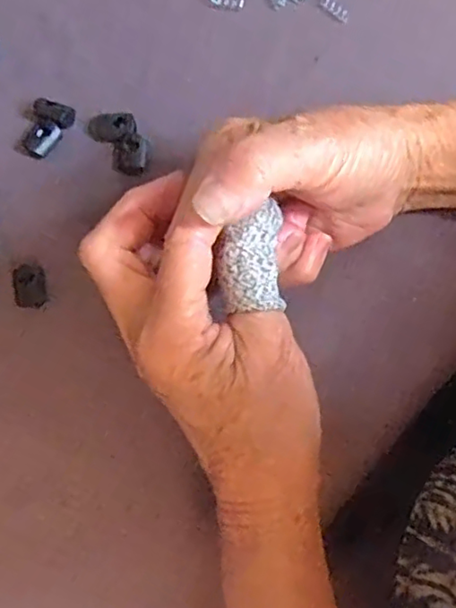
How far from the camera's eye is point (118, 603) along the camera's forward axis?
271 millimetres

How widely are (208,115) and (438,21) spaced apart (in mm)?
146

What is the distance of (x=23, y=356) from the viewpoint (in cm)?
30.5

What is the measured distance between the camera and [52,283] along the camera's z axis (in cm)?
31.6

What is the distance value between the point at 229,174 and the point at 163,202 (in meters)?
0.048

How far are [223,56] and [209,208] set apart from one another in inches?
7.11

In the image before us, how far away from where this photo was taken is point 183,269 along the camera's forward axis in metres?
0.226

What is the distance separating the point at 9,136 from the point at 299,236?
18.0cm

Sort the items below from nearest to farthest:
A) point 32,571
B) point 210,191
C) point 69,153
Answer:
point 210,191, point 32,571, point 69,153

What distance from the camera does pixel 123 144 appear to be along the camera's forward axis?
1.106 ft

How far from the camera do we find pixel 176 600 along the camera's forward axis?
0.268m

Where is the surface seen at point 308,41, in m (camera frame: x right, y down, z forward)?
(0.047, -0.151, 0.361)

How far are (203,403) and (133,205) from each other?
8.7 centimetres

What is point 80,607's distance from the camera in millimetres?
273

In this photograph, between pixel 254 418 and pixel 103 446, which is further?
pixel 103 446

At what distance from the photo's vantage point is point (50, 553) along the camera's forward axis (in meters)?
0.279

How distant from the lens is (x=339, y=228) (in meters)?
0.290

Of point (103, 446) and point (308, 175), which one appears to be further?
point (103, 446)

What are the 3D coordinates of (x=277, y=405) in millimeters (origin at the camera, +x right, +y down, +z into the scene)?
(18, 37, 225)

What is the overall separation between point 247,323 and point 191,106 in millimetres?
169

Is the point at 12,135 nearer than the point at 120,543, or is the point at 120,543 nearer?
the point at 120,543

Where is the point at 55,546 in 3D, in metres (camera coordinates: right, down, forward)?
(-0.078, 0.110, 0.280)

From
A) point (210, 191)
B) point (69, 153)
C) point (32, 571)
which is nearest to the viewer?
point (210, 191)
